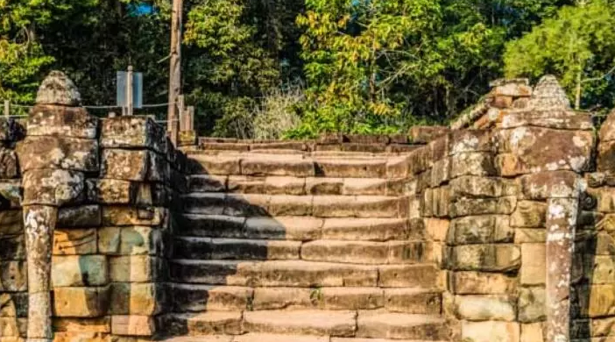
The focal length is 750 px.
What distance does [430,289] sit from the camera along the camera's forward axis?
6.83m

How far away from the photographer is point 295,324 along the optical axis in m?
6.36

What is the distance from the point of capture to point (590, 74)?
23.9 metres

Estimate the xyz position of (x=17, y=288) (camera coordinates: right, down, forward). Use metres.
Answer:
(-2.35, 0.95, 5.99)

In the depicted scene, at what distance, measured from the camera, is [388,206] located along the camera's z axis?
826 cm

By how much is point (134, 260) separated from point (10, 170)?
46.7 inches

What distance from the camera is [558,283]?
5.49 metres

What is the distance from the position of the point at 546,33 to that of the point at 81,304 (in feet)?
64.1

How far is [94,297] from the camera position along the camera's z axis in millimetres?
5943

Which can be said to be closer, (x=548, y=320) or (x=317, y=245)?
(x=548, y=320)

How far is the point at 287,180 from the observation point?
29.2 ft

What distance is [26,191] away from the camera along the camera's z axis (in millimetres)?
5451

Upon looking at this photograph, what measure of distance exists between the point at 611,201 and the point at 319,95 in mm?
13833

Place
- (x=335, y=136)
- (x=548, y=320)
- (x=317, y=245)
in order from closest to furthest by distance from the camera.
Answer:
(x=548, y=320)
(x=317, y=245)
(x=335, y=136)

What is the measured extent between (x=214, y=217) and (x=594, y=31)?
1744cm

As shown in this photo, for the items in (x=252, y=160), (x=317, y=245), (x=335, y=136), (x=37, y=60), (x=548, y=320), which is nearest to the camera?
(x=548, y=320)

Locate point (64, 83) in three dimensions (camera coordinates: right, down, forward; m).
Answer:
(-1.89, -0.68, 5.82)

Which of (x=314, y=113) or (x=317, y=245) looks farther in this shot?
(x=314, y=113)

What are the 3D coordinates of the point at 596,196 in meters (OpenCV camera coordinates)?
(2.29, 0.21, 6.05)

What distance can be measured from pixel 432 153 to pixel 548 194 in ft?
5.36

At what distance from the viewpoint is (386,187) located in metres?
8.68

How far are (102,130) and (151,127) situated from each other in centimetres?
44

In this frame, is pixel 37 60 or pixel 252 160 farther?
pixel 37 60
